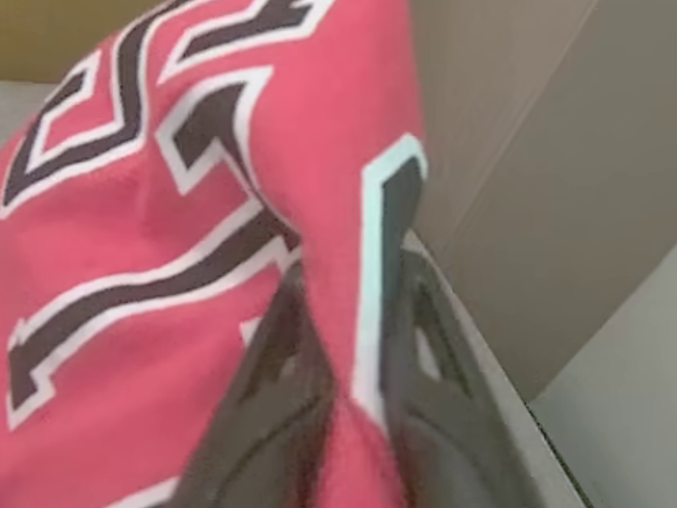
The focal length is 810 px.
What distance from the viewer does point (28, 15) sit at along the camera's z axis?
41.8 centimetres

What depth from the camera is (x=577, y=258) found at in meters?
0.502

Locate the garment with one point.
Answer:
(151, 266)

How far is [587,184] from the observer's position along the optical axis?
1.471ft

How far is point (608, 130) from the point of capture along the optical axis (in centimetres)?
42.0

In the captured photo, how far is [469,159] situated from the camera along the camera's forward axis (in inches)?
17.24
